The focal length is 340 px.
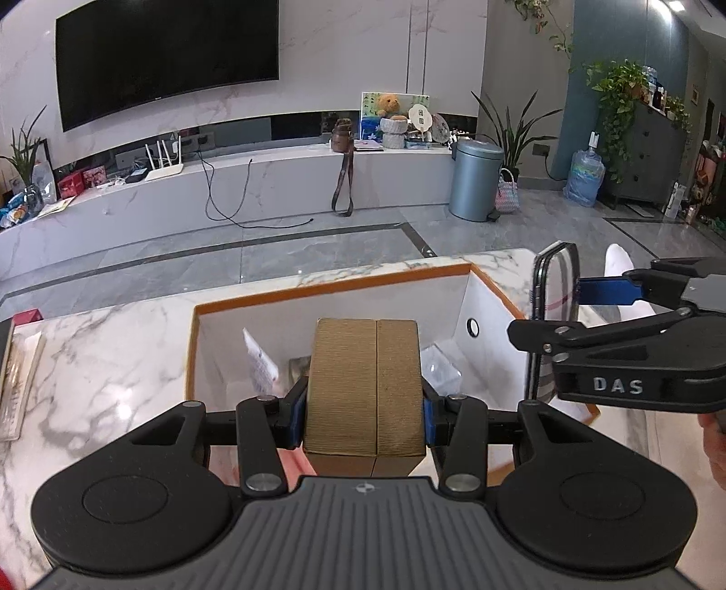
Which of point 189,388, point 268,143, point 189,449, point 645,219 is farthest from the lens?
point 645,219

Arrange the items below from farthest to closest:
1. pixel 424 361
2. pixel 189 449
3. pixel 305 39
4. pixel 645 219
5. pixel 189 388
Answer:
pixel 645 219 > pixel 305 39 > pixel 424 361 > pixel 189 388 > pixel 189 449

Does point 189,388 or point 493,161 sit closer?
point 189,388

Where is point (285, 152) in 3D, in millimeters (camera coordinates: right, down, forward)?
(-395, -751, 1545)

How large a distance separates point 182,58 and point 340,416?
1764 mm

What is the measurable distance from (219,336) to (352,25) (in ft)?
5.73

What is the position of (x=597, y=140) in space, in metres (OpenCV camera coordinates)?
(1.736, -1.212, 1.864)

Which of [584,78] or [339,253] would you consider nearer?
[339,253]

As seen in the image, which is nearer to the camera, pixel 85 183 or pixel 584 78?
pixel 85 183

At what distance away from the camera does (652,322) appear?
10.1 centimetres

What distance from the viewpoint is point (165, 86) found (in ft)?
3.82

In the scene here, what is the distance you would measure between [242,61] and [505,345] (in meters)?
1.64

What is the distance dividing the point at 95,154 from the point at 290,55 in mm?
1193

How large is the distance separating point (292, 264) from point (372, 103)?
3.296ft

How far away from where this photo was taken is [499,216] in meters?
1.71

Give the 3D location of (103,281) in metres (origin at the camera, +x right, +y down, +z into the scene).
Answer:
(-1.185, -0.101, 1.203)

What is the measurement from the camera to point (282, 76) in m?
1.39

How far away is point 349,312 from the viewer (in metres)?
0.35

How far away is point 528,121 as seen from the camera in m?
1.77

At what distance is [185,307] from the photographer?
463 mm

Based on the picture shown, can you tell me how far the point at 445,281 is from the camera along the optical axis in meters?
0.36

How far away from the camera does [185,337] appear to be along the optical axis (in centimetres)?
41.5

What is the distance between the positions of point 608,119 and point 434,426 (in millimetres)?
2885
